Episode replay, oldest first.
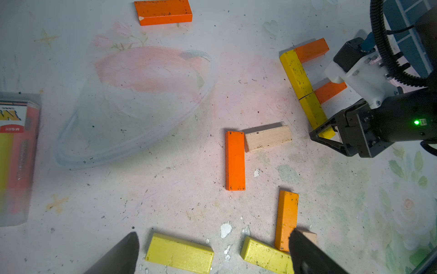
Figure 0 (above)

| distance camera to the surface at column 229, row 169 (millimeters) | 240 |
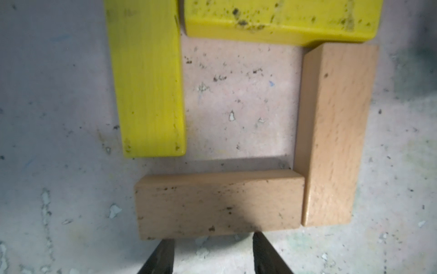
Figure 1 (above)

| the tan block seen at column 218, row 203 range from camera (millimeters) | 79 |
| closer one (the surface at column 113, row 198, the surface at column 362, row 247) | surface at column 113, row 198 |
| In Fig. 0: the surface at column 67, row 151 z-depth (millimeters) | 207 |
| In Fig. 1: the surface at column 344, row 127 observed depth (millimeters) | 78 |
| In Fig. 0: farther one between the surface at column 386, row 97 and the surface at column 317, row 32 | surface at column 317, row 32 |
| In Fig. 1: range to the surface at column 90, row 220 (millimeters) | 88 |
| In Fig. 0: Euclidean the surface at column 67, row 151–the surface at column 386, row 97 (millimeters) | 428 |
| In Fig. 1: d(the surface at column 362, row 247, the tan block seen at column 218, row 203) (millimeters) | 116 |
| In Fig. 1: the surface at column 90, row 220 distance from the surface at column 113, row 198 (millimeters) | 18 |
